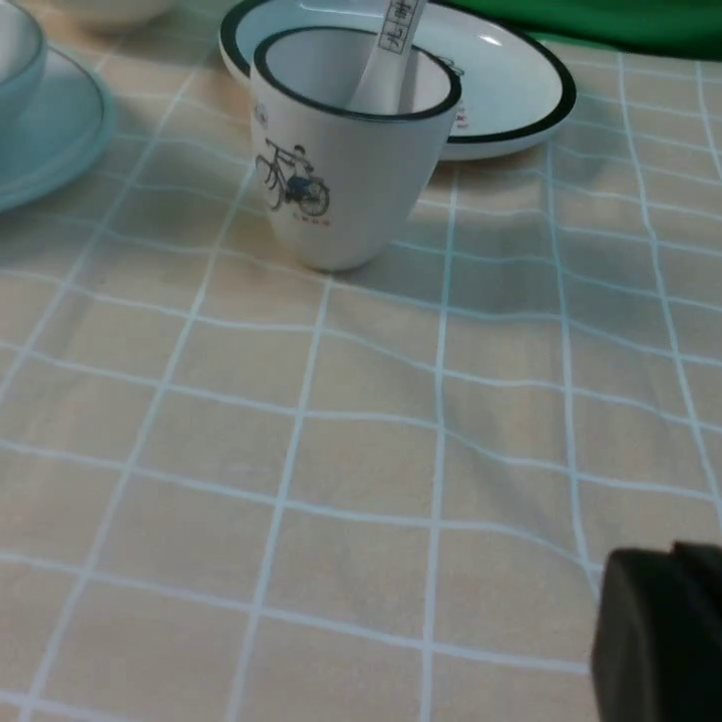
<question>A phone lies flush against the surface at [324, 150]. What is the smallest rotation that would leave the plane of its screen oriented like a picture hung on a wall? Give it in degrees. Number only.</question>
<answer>7</answer>
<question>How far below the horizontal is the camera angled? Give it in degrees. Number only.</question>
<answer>41</answer>
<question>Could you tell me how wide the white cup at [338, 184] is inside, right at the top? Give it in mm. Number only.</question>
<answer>71</answer>
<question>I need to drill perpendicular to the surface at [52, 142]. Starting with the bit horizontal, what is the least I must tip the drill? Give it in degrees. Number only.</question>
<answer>83</answer>
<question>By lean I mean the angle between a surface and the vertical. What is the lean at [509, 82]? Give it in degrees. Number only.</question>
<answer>70</answer>
